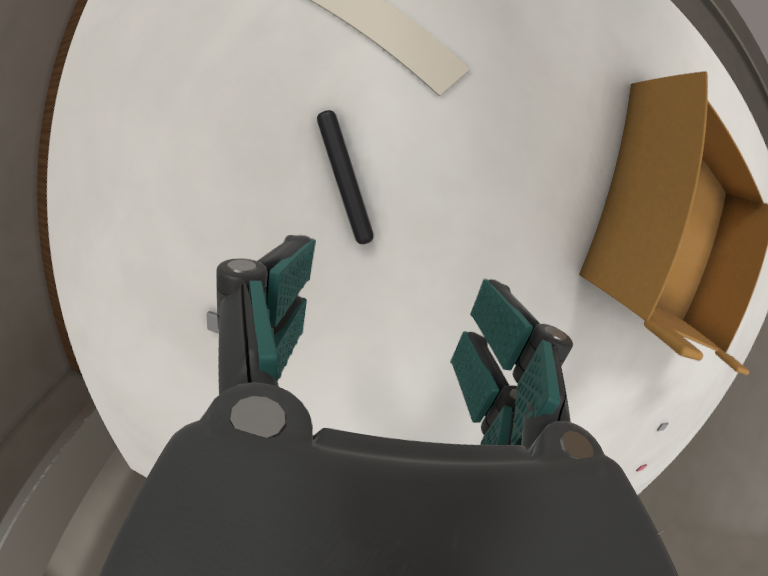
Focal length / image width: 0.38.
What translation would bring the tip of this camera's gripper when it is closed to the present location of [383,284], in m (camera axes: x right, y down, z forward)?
(-0.003, -0.017, 0.164)

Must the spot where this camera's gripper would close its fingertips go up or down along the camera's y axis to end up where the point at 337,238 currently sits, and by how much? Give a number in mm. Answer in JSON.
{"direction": "up", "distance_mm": 61}

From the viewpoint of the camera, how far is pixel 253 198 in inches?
10.10

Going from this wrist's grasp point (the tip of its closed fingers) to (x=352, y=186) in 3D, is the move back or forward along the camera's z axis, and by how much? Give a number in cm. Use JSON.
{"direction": "forward", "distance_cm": 11.2}

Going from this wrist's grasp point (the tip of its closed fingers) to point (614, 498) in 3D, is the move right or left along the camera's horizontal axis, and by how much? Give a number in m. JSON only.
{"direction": "right", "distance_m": 0.034}

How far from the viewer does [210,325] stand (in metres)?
0.303

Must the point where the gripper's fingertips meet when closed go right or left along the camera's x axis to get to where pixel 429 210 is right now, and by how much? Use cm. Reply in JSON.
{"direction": "right", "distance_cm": 4.0}

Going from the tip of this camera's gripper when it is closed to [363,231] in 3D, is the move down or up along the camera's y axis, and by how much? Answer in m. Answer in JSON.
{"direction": "up", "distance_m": 0.064}

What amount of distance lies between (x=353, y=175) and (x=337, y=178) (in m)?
0.014

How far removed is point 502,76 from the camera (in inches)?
8.29

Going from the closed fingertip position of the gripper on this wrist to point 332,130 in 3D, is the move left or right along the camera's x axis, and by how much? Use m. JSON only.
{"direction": "left", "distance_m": 0.047}

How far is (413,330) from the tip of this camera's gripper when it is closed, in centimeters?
19.1

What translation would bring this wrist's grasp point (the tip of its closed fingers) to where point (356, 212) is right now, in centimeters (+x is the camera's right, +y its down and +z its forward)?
(-2.7, -8.0, 12.1)

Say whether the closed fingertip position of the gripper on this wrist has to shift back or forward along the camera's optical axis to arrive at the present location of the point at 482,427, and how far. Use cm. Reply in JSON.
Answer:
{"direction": "back", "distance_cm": 2.1}

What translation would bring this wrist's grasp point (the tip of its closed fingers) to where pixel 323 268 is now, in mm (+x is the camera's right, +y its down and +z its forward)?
(-64, -33, 157)

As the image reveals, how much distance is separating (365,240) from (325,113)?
121mm

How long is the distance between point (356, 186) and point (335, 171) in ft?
0.075

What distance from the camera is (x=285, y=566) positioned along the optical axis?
0.056 feet

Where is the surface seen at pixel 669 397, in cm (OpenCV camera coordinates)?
(67.2, 25.8, 40.7)

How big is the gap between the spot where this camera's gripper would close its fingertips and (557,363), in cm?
7.4
